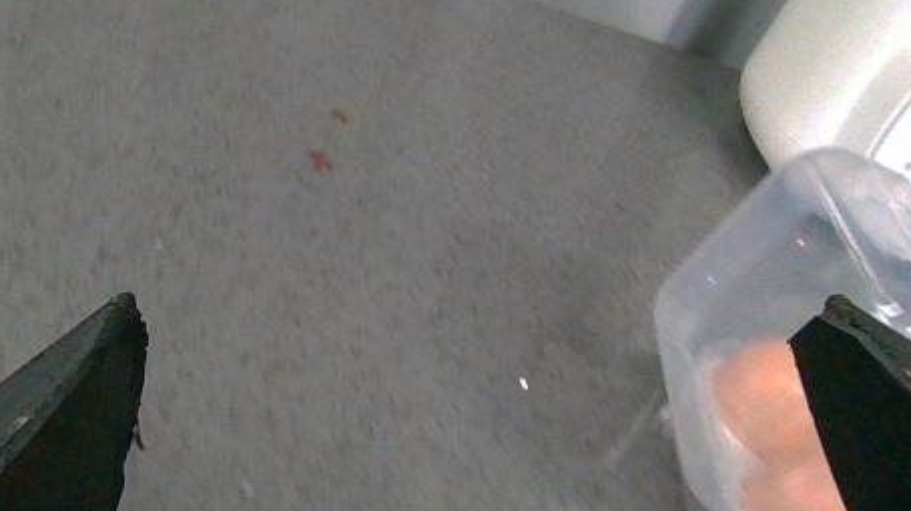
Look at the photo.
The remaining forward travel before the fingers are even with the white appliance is 12.3 inches.
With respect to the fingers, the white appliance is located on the right.
